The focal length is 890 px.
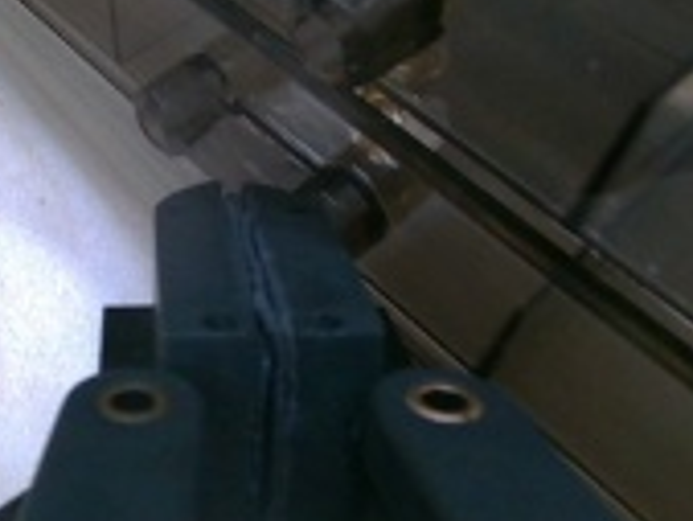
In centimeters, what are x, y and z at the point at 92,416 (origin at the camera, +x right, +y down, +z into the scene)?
(-1.9, 1.2, 6.6)

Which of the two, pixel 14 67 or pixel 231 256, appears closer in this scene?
pixel 231 256

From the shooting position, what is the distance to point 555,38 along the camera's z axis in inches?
3.16

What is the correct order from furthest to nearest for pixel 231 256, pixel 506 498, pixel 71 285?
pixel 71 285
pixel 231 256
pixel 506 498

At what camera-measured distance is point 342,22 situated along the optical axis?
0.08 meters

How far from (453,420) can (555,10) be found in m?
0.04

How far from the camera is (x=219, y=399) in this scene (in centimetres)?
7.5

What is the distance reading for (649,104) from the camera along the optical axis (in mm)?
79

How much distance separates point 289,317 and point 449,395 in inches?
0.55

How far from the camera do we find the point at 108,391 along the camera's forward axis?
0.07m

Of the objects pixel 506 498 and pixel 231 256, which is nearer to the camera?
pixel 506 498

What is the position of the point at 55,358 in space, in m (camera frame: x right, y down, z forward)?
(-0.038, 0.013, 0.112)

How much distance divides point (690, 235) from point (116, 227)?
7.2 centimetres

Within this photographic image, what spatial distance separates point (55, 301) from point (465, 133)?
58 millimetres

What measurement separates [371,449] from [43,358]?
57 millimetres

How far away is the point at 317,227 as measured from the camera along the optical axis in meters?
0.09

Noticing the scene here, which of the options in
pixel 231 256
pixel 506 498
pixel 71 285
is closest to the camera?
pixel 506 498

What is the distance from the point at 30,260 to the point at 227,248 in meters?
0.04

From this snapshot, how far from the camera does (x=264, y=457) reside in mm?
77

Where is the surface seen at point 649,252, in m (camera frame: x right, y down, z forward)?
(0.026, -0.001, 0.086)

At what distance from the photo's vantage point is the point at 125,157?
129mm

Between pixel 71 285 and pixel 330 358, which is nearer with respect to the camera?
pixel 330 358

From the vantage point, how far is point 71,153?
128mm
